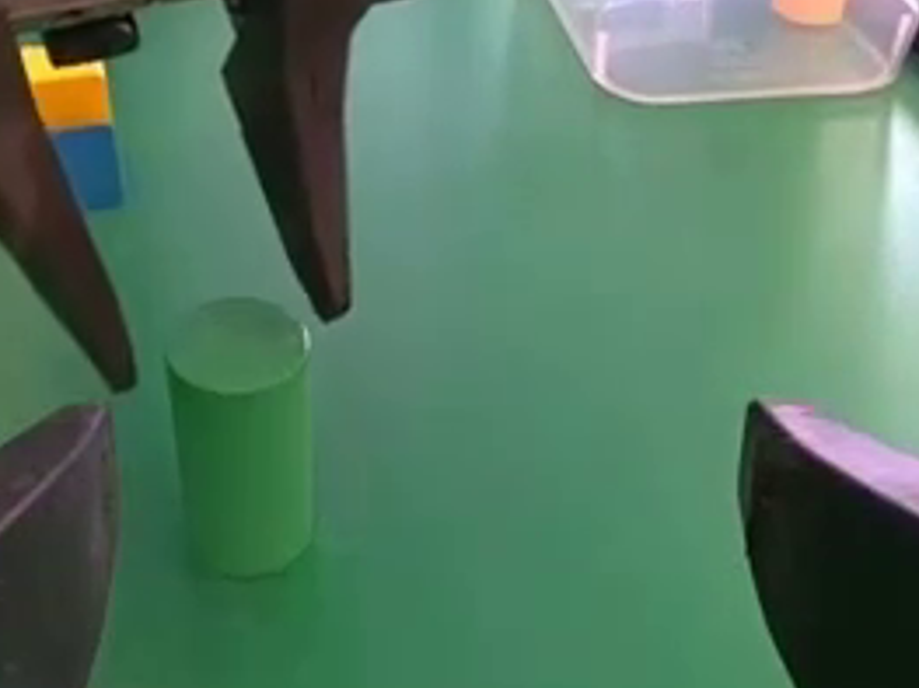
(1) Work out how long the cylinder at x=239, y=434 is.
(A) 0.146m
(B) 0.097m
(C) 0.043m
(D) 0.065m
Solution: (D)
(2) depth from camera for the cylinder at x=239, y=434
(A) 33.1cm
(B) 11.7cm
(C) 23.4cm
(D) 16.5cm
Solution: (C)
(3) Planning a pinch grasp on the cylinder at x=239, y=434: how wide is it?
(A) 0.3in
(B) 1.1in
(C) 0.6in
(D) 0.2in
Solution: (B)
